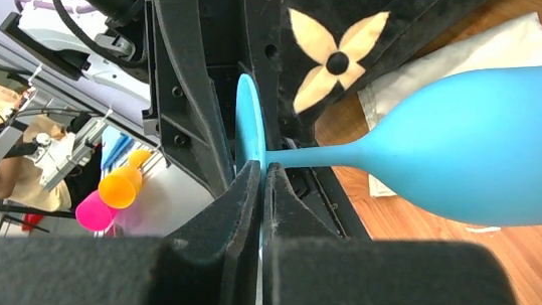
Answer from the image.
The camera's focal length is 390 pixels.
Is the yellow bowl at (120, 187) thinner than 0.05 metres across? (yes/no) no
In terms of the image's left and right, which way does the yellow bowl at (120, 187) go to reach the white cloth at (518, 42)? right
Imagine the robot picked up the yellow bowl at (120, 187) and placed it at the white cloth at (518, 42). Would it have moved the object closer to the camera or farther from the camera? closer
Considering only the image's vertical axis, to reach the yellow bowl at (120, 187), which way does the white cloth at (518, 42) need to move? down
